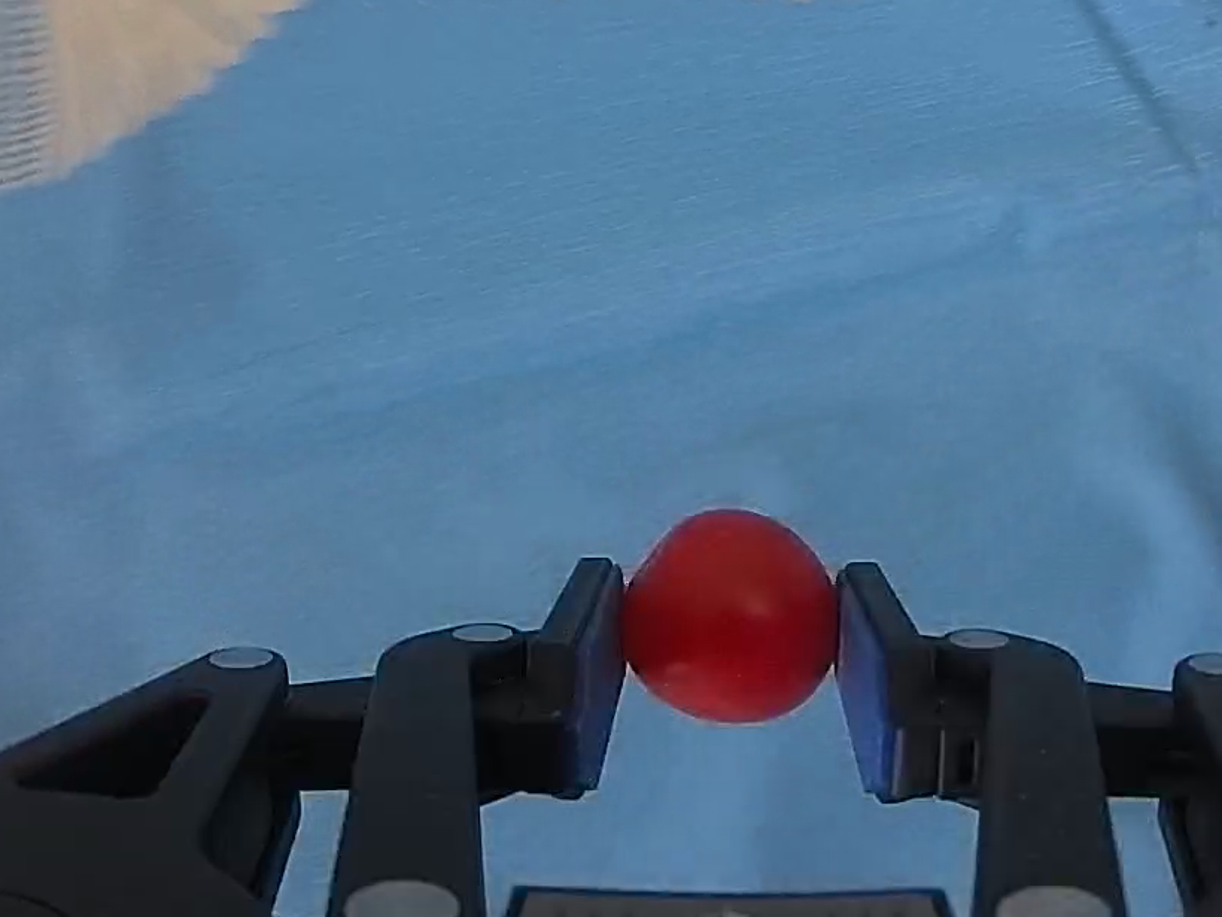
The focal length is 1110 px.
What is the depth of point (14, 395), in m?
0.28
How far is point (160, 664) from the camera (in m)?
0.24
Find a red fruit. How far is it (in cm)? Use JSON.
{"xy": [729, 618], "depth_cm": 12.9}
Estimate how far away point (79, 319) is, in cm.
28.7
